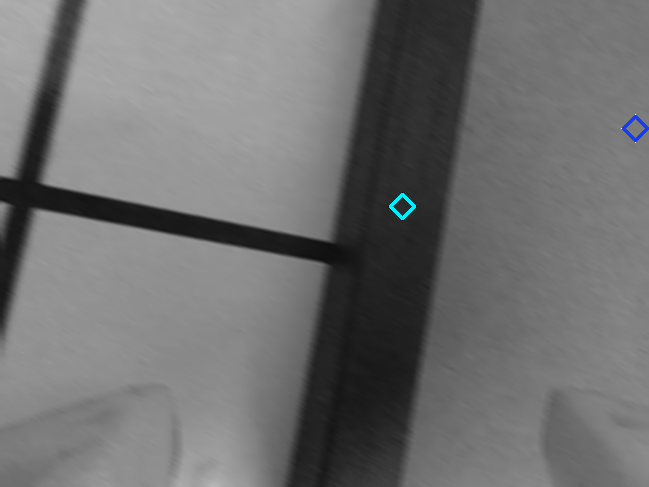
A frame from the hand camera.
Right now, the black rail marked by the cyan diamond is 3.6cm from the gripper tips.
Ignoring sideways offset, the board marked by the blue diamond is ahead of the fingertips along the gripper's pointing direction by 6.9cm.
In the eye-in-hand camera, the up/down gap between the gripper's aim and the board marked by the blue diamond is 2.1cm up.
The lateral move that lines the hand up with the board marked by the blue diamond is 6.6cm right.
